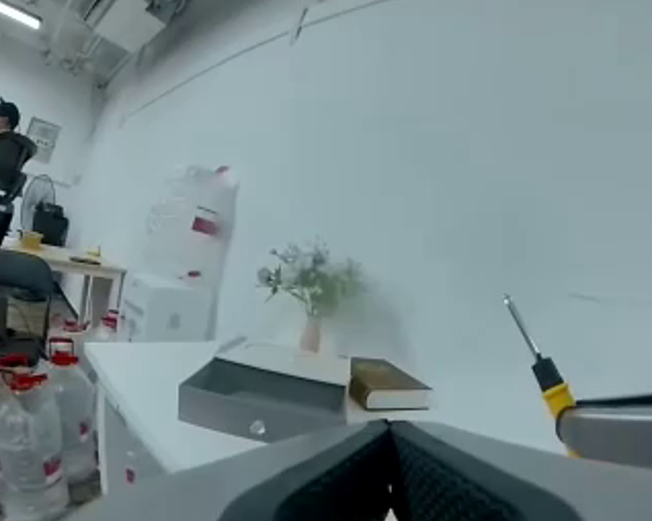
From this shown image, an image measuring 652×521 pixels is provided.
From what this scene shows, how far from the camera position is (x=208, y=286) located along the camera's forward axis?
1.349 metres

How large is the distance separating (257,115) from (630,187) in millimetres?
1459

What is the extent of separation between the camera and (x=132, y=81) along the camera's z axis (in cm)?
320.8

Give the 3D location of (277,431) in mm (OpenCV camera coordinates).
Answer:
(-73, 236, 401)

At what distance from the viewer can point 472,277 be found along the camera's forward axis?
71.9 cm

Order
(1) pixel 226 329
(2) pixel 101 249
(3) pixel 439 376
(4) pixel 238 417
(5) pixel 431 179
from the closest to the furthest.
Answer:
1. (4) pixel 238 417
2. (3) pixel 439 376
3. (5) pixel 431 179
4. (1) pixel 226 329
5. (2) pixel 101 249

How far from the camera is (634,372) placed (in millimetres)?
450

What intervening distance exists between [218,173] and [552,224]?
1.272 metres

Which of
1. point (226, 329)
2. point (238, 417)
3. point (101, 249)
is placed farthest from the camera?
point (101, 249)

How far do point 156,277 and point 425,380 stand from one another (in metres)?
1.089

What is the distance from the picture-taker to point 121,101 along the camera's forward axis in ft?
10.785

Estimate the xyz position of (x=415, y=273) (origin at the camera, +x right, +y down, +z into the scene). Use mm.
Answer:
(242, 37, 818)

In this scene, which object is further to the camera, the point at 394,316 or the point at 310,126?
the point at 310,126

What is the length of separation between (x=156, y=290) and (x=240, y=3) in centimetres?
211.0

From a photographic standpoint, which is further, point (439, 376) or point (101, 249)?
point (101, 249)

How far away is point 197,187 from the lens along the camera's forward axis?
1.257m

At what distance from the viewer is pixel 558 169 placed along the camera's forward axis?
61.6cm

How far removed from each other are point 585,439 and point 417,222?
2.485 ft

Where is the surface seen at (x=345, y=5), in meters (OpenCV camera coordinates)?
(0.043, -1.177, 1.200)

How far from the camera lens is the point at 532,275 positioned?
62.9 centimetres

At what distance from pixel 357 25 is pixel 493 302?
122.1 centimetres

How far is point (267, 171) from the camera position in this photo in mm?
1270

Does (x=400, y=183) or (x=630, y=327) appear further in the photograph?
(x=400, y=183)
